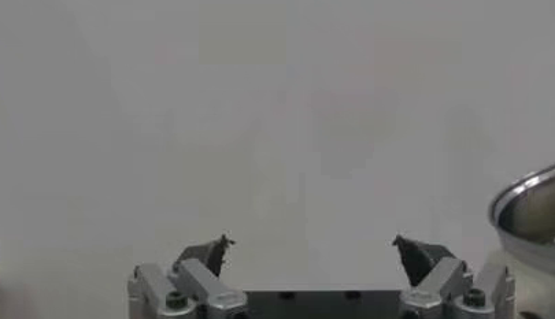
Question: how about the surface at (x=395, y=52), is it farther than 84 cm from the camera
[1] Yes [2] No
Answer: [2] No

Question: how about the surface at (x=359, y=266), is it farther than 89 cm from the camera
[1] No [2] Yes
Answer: [1] No

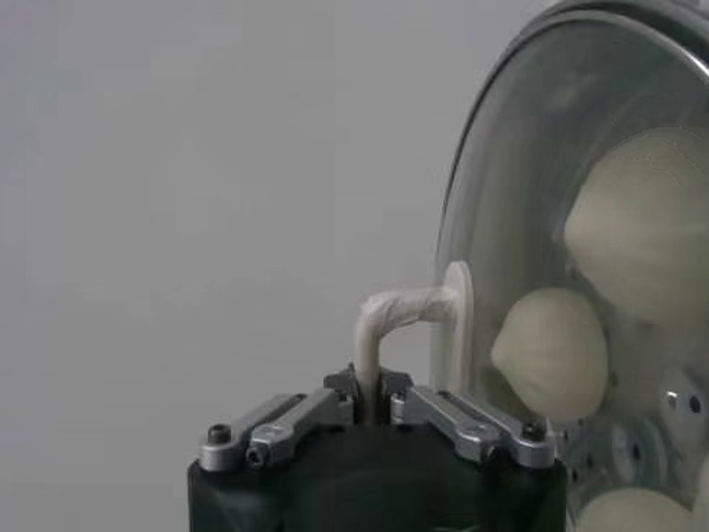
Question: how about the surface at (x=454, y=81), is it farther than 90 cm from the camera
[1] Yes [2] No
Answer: [2] No

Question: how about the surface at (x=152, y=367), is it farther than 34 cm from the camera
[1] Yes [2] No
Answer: [1] Yes

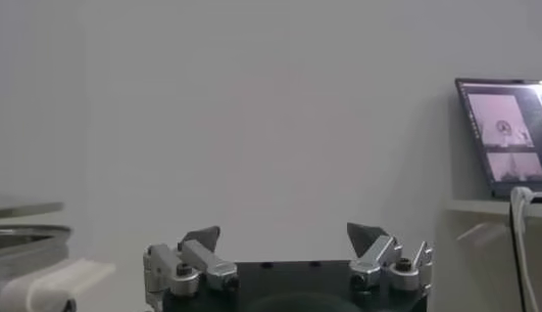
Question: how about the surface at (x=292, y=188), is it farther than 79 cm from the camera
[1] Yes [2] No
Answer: [2] No

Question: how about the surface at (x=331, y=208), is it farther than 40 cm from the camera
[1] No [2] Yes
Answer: [2] Yes

